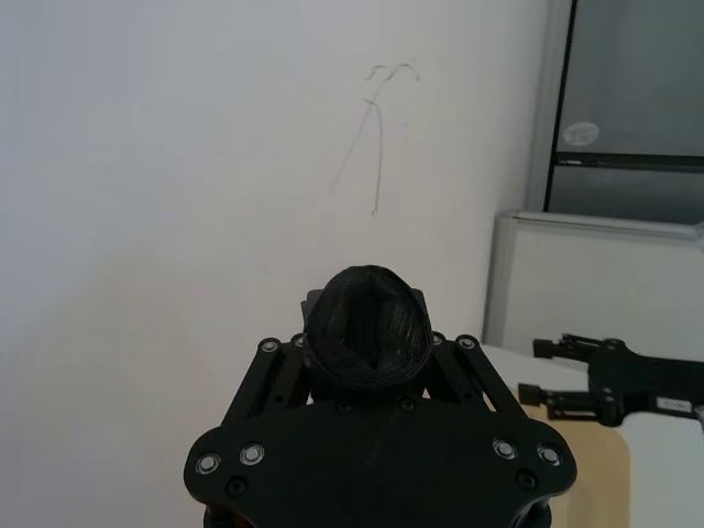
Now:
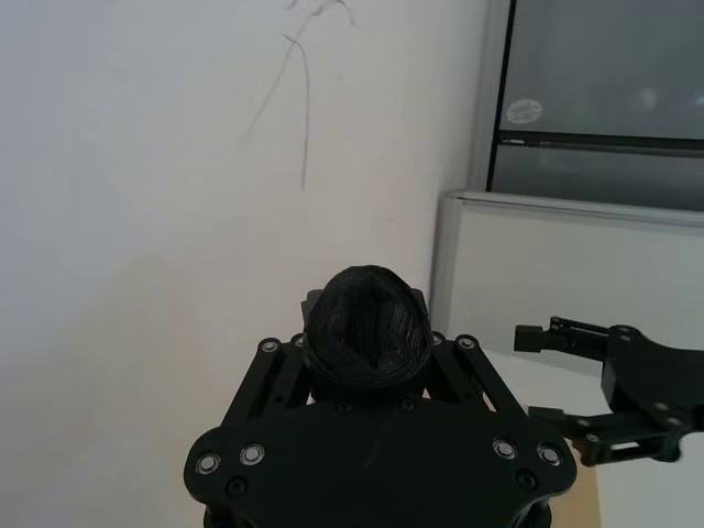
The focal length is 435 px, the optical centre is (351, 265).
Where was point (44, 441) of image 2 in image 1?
[205, 395]
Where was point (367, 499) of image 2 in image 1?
on the gripper
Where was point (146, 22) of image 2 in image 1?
[275, 110]
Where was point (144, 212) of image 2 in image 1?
[267, 240]
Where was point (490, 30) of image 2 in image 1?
[547, 58]
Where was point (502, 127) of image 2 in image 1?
[559, 149]
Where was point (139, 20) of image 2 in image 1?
[270, 110]
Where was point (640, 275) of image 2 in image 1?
[696, 294]
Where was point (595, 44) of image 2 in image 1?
[654, 68]
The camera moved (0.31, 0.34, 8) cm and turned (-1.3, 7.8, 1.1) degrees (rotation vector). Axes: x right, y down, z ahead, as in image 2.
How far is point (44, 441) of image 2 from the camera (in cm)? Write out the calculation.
In image 1: (205, 395)
Lens distortion: small
Without the rotation = (205, 395) rotated by (1.3, -7.8, -1.1) degrees = (139, 395)
Parallax in x = 139 - 44 = 95 px
Pixels from centre = 139 - 351 = -212 px
Depth = (focal length * move right - pixels from centre * move ahead) / parallax = (435 * 0.31 - (-212) * 8) / 95 = (134.85 - (-1696)) / 95 = 1830.85 / 95 = 19.3 cm
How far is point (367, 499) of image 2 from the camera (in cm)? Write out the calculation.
In image 1: it moves with the camera, so can't triangulate
Depth: about 9.8 cm
